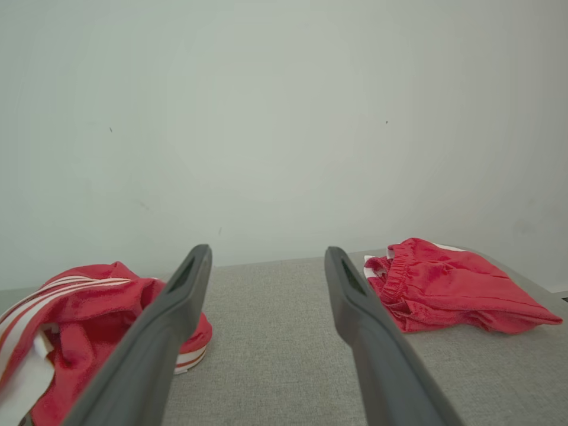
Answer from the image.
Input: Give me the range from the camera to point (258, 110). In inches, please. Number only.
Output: 22.0
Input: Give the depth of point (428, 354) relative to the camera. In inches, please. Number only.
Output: 10.3
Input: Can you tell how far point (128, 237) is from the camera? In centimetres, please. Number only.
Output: 61.5
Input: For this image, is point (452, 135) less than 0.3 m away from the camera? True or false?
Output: False.
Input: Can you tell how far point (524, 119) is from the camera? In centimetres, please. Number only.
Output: 59.0
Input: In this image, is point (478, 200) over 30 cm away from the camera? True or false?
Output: True.
